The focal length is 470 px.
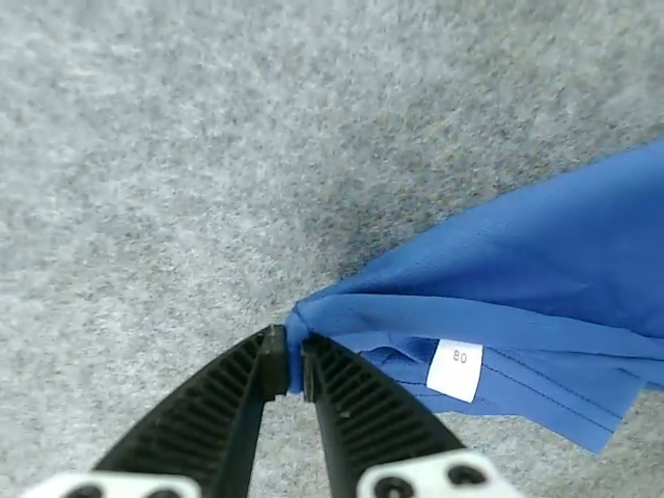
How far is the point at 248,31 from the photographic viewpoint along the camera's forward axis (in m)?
0.123

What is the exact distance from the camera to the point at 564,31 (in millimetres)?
130

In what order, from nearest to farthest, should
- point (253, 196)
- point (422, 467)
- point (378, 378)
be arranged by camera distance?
point (422, 467) < point (378, 378) < point (253, 196)

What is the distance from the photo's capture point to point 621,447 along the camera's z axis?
23.0 centimetres

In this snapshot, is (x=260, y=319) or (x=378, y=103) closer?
(x=378, y=103)

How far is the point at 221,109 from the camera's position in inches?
5.20

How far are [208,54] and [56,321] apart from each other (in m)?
0.105

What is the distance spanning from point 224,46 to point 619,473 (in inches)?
10.76

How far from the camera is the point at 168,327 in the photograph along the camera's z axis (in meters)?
0.169

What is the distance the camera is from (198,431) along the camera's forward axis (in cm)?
8.6

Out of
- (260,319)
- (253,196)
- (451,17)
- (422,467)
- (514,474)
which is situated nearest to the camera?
(422,467)

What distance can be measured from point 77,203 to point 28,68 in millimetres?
39

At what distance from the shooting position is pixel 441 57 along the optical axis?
13.0 centimetres

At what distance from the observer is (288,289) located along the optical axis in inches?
6.51

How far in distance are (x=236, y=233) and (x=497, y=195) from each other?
85 millimetres

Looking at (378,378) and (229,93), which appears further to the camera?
(229,93)

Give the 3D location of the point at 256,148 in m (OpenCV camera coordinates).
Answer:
(-0.018, -0.028, 0.139)

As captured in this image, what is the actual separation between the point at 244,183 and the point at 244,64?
0.112ft

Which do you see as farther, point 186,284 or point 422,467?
point 186,284

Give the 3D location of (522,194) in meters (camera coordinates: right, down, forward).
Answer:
(0.061, -0.015, 0.142)

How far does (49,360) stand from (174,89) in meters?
0.111

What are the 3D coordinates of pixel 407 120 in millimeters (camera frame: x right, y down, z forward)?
(26, -36, 138)

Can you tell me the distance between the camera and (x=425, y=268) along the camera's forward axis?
0.474 ft
